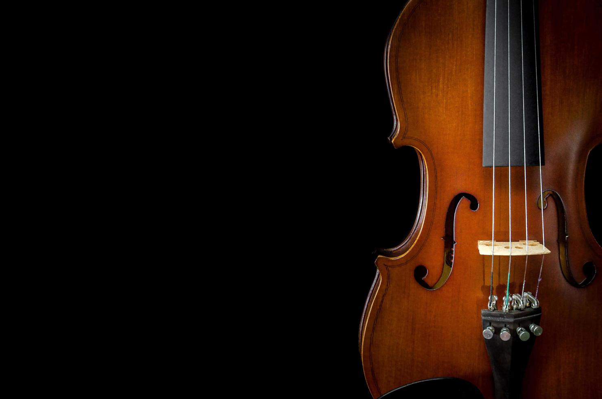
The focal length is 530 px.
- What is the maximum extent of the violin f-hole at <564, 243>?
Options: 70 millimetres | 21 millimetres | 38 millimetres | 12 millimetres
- 70 millimetres
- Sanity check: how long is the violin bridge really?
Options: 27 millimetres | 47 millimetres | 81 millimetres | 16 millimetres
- 47 millimetres
